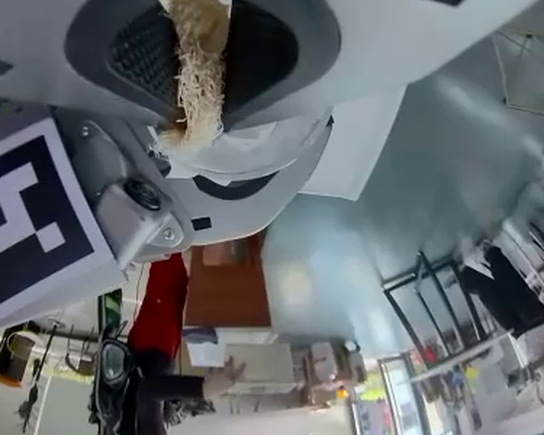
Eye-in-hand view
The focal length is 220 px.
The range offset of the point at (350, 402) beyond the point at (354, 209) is 73.2 inches.
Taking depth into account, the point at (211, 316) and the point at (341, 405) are 144.9 inches apart.
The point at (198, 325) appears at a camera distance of 31.9 inches.
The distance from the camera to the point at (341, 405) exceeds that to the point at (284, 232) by 69.4 inches.
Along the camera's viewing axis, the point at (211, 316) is 34.1 inches out.
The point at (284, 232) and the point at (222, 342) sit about 25.5 inches from each other.
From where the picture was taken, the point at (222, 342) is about 36.0 inches away.
